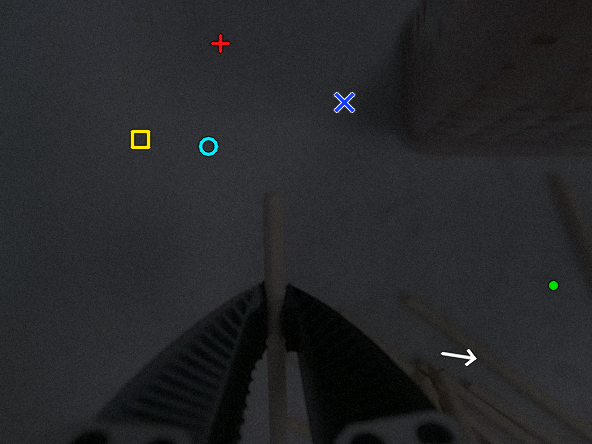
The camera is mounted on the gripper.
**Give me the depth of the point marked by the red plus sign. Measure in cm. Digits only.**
21.7

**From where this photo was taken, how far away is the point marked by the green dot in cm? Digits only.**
20.5

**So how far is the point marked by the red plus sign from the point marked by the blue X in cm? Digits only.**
7.1

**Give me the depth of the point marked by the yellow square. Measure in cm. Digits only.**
22.4

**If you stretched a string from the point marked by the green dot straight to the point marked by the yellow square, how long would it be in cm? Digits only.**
22.3

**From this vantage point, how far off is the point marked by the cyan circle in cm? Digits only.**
22.0

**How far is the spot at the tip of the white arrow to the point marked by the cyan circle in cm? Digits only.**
17.4

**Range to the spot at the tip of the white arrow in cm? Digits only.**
21.0

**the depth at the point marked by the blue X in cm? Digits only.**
21.2

